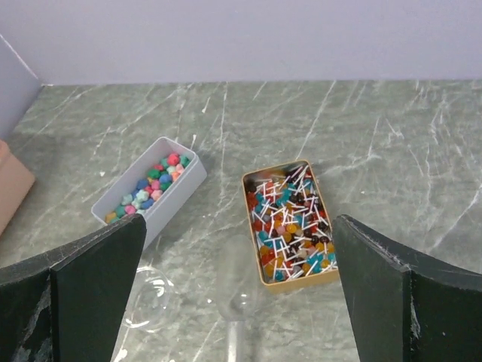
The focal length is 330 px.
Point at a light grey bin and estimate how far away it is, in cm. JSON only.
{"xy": [158, 215], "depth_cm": 55.4}
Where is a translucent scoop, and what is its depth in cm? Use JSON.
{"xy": [238, 277], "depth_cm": 50.5}
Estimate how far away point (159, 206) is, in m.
0.542
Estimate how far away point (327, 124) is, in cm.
63.4
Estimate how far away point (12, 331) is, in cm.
6.8
